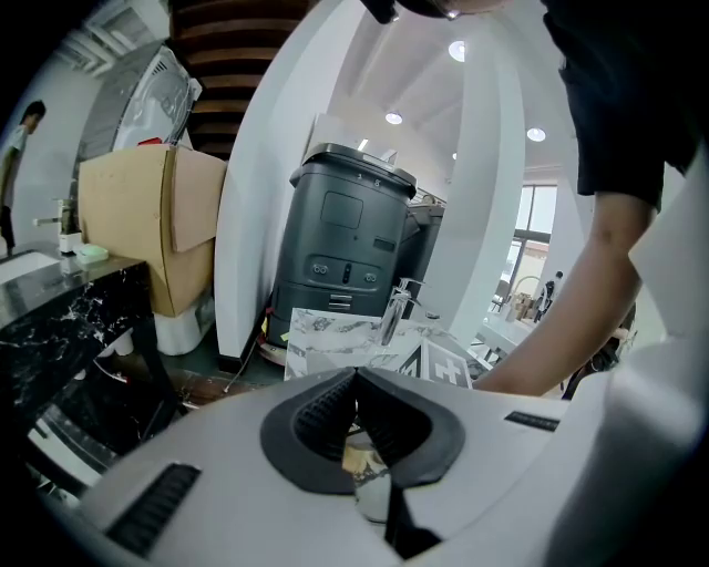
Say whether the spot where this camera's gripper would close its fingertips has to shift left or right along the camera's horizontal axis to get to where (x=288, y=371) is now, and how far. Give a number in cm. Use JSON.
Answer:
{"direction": "left", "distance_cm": 9.7}

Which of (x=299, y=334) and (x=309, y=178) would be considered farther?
(x=309, y=178)

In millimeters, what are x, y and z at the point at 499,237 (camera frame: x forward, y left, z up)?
(487, -528, 176)

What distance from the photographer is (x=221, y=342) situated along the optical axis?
0.58m

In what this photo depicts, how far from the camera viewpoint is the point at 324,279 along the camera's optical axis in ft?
2.26

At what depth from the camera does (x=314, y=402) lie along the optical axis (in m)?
0.07

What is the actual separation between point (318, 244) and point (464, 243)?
558 millimetres

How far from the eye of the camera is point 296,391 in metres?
0.07

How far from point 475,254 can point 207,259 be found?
36.05 inches

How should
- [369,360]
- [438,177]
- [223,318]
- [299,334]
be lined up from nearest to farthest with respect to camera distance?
[299,334], [369,360], [223,318], [438,177]

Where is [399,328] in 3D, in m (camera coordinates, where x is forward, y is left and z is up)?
(0.457, -0.128, -0.121)

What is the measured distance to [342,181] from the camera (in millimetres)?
587

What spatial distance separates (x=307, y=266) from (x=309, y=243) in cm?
9.4

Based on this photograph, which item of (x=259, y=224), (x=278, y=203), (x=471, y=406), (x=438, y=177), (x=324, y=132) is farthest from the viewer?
(x=438, y=177)

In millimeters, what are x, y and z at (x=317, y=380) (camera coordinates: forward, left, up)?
(85, 20, -53)

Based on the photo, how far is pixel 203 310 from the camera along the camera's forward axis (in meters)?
0.78

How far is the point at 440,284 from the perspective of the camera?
0.64 metres

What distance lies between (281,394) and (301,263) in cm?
63.0

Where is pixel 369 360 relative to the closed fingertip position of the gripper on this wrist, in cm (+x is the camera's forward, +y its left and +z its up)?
(24.7, -2.6, -11.5)

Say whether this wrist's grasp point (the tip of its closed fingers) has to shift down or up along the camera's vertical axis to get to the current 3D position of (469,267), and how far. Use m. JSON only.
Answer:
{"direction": "up", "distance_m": 0.117}

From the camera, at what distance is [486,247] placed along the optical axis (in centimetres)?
48.3

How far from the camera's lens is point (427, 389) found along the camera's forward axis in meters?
0.07

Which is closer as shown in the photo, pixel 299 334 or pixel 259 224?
pixel 299 334

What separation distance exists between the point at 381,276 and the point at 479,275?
0.41m

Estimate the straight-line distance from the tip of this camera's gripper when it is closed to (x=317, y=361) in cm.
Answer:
24.8

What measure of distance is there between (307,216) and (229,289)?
15.79 inches

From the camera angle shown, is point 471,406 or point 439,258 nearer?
point 471,406
